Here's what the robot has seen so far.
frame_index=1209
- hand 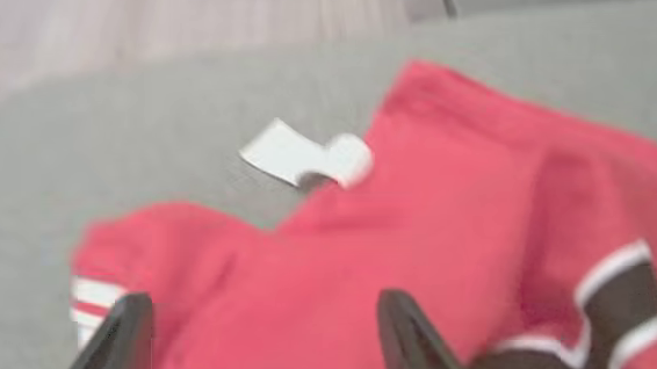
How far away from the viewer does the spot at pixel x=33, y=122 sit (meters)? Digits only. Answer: 0.293
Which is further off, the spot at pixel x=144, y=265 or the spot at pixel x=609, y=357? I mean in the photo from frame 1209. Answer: spot at pixel x=144, y=265
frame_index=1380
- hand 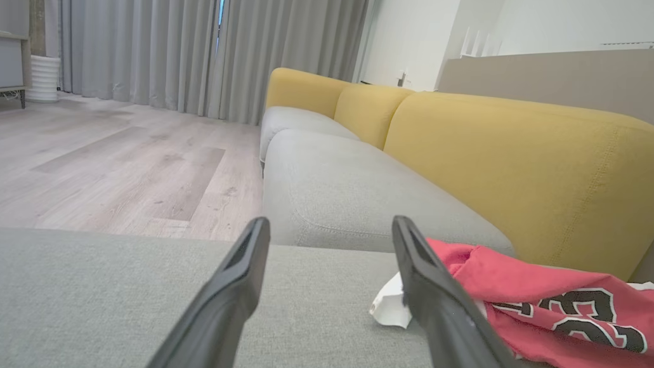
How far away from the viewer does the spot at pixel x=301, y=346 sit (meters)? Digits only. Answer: 0.241
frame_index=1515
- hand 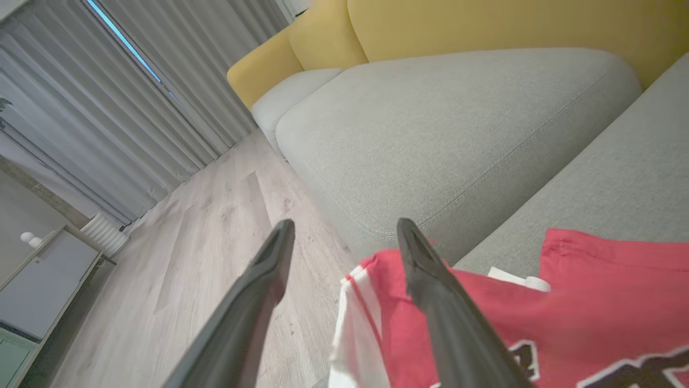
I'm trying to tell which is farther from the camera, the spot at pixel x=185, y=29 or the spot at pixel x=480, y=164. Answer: spot at pixel x=185, y=29
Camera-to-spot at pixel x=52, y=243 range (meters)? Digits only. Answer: 1.753
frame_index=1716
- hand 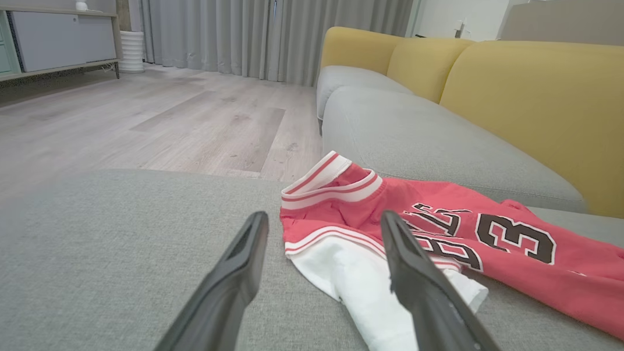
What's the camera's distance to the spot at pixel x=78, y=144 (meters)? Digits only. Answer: 1.262
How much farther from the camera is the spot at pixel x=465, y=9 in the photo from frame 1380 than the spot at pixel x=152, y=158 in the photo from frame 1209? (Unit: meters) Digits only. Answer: 1.496
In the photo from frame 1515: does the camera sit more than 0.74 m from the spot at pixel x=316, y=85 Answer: yes
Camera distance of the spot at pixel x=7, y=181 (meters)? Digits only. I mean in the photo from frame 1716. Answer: 0.943
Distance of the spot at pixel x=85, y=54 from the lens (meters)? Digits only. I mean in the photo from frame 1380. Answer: 3.002
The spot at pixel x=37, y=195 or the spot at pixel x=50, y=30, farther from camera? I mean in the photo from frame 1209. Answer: spot at pixel x=50, y=30
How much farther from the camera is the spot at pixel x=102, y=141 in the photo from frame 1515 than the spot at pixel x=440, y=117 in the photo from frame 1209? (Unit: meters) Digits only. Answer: 2.400
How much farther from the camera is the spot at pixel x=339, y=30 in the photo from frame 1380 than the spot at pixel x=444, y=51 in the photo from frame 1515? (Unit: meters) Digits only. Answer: 2.631
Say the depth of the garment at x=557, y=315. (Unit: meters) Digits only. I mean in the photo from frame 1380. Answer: 0.260
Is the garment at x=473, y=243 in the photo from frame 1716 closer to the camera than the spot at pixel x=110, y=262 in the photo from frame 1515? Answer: yes
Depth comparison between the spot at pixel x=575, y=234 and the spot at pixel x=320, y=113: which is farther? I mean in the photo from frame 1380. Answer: spot at pixel x=320, y=113
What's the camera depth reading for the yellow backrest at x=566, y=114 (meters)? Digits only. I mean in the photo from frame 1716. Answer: 0.755
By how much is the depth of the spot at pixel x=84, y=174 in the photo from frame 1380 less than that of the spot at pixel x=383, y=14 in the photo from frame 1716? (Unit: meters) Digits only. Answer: 1.890
